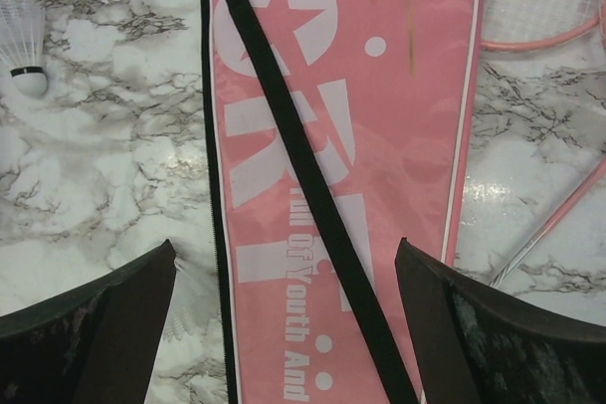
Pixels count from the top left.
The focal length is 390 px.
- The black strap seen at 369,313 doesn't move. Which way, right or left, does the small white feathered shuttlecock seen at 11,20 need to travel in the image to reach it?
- Right.
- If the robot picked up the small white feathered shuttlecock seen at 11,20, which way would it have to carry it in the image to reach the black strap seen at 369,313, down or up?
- Down.
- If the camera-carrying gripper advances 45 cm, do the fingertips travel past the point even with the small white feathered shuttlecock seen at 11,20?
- Yep.
